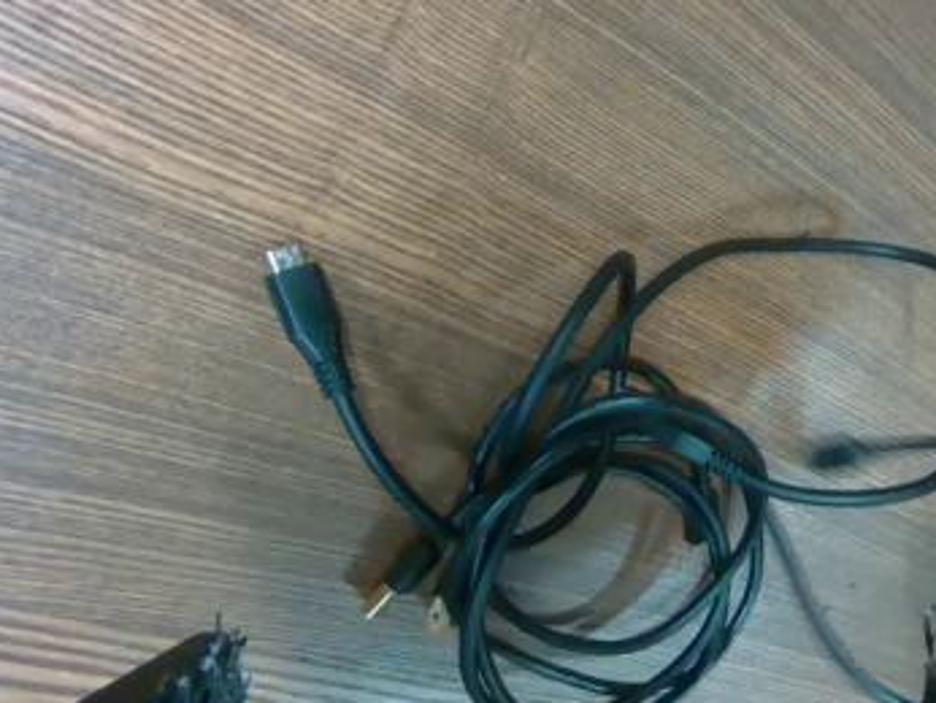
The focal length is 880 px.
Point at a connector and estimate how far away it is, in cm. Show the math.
Pixel: (298, 282)
Edges: (284, 246), (338, 394)
Apparent size = sqrt((338 - 284)**2 + (394 - 246)**2) = 158 px
Real size ~ 4.6 cm
Distance = focal length * real size / apparent size = 880 * 4.6 / 158 = 25.6 cm
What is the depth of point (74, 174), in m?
0.22
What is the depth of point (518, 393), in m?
0.30
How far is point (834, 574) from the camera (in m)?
0.42
